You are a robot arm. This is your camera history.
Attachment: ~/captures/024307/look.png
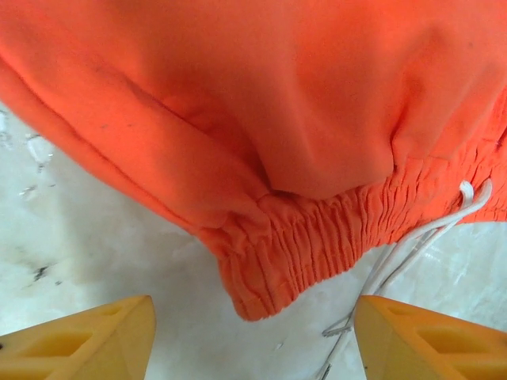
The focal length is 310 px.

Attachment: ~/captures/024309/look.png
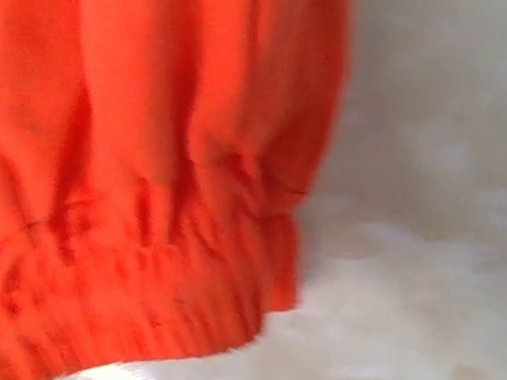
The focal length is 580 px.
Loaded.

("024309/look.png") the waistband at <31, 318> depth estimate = 5.5 inches
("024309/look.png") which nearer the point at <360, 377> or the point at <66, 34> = the point at <66, 34>
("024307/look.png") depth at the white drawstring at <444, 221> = 6.8 inches
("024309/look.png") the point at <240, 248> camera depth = 5.6 inches
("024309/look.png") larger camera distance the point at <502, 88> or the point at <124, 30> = the point at <502, 88>
